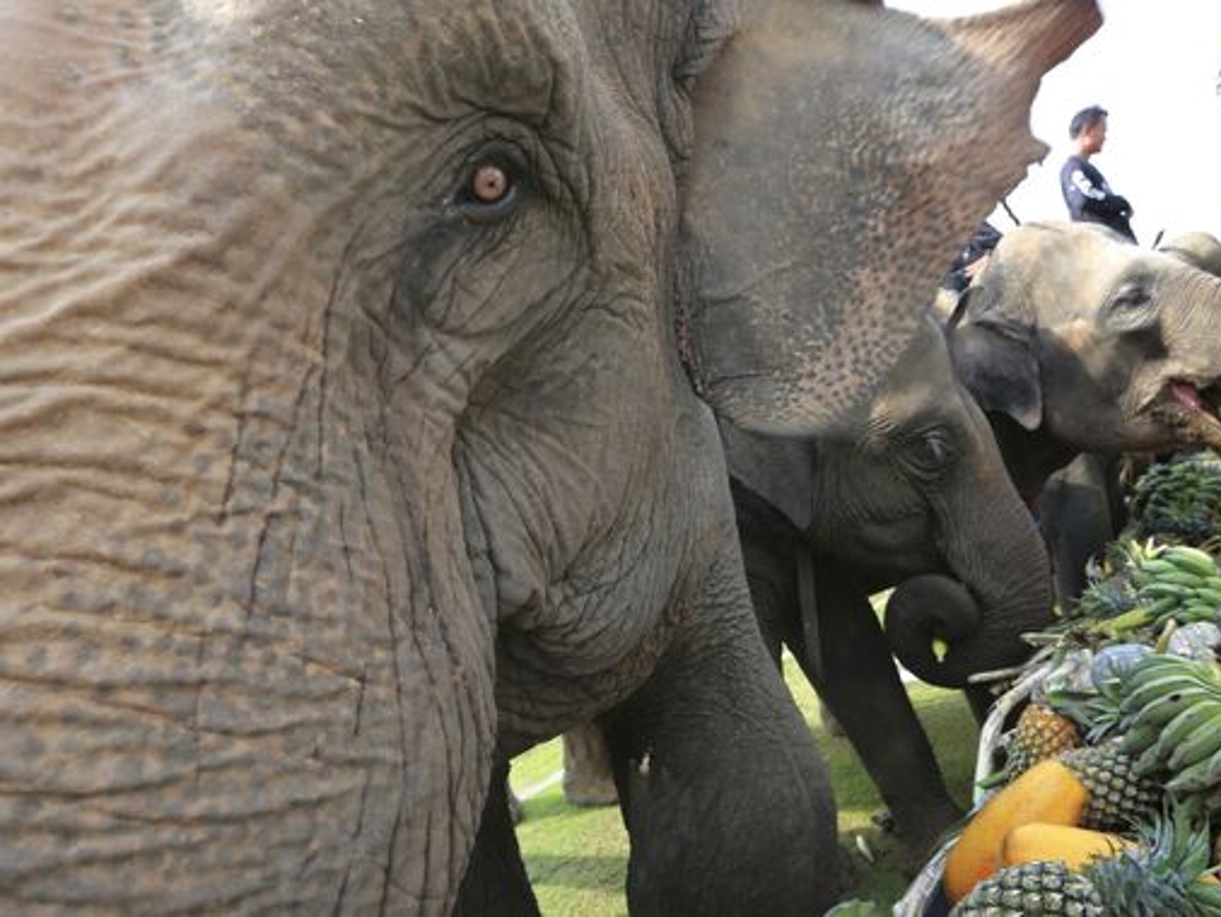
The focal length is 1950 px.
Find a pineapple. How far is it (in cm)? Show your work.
Position in the image: (1113, 787)
Opposite edges: (1077, 749), (1144, 821)
Apparent span = sqrt((1144 - 1077)**2 + (821 - 749)**2) = 98 px
Real span ~ 16.4 cm
Depth = focal length * real span / apparent span = 1950 * 16.4 / 98 = 326.3 cm
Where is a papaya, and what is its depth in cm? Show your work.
Position in the image: (1007, 816)
Opposite edges: (942, 882), (1072, 773)
Apparent span = sqrt((1072 - 942)**2 + (882 - 773)**2) = 170 px
Real span ~ 28.1 cm
Depth = focal length * real span / apparent span = 1950 * 28.1 / 170 = 322.3 cm
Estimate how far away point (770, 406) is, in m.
2.87
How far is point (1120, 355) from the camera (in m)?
5.43
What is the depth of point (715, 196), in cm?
284.2
